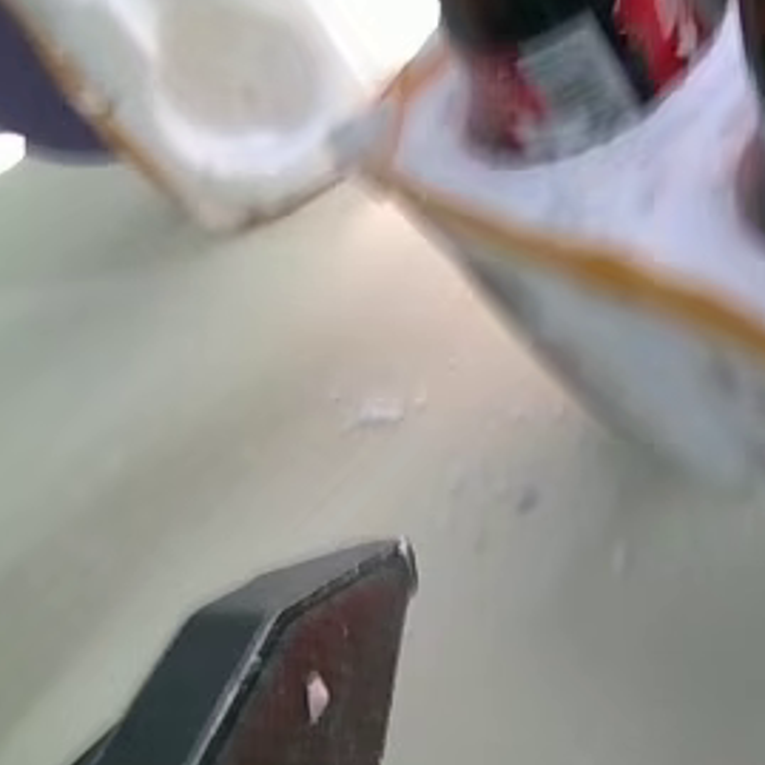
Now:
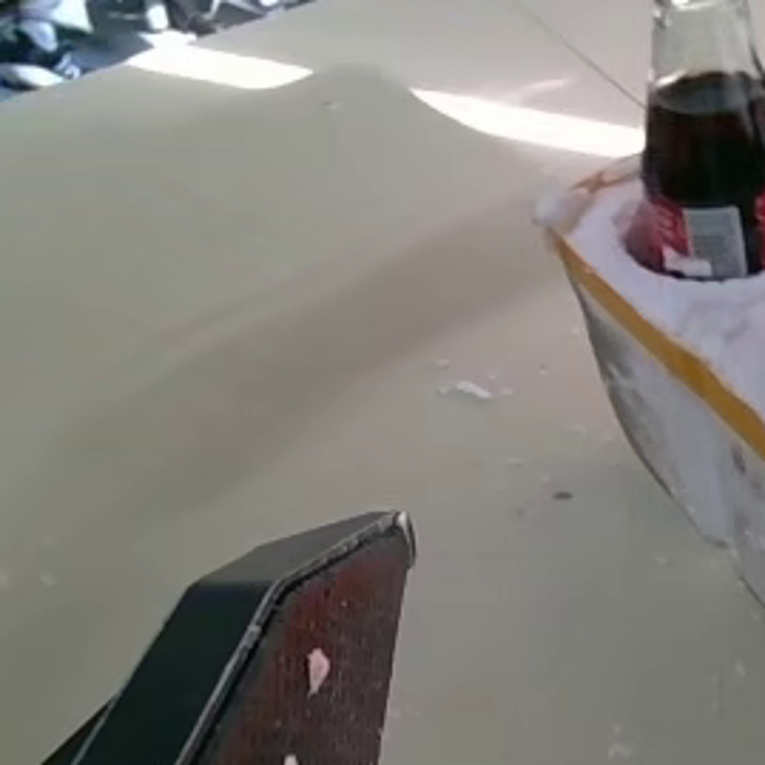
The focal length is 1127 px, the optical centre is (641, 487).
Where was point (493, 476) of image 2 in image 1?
[436, 509]
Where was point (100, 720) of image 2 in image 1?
on the gripper
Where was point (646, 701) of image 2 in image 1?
[726, 736]
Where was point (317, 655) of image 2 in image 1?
on the gripper
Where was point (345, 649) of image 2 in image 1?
on the gripper
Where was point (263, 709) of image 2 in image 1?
on the gripper
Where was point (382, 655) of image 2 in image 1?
on the gripper
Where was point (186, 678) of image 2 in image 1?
on the gripper
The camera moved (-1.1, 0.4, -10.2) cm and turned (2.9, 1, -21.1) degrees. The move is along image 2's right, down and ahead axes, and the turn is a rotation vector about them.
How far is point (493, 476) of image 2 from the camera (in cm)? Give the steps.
In image 1: (436, 509)
Lens distortion: small
With the camera's turn undone = (436, 509) rotated by (-2.9, -1, 21.1) degrees = (411, 486)
Shift in x = 411 − 493 = -82 px
Pixels from centre = 411 − 641 = -230 px
Depth = (focal length × move right − pixels from centre × move ahead) ÷ shift = (1127 × (-1.1) − (-230) × (-10.2)) ÷ (-82) = (-1239.7 − 2346) ÷ (-82) = -3585.7 ÷ (-82) = 43.7 cm
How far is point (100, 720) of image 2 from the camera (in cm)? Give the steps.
In image 1: it moves with the camera, so can't triangulate
Estimated depth ≈ 6.5 cm
